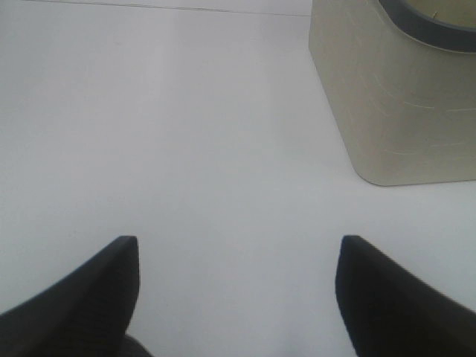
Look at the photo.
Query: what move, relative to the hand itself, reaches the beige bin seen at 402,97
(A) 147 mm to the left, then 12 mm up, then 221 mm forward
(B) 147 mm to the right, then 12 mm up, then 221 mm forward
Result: B
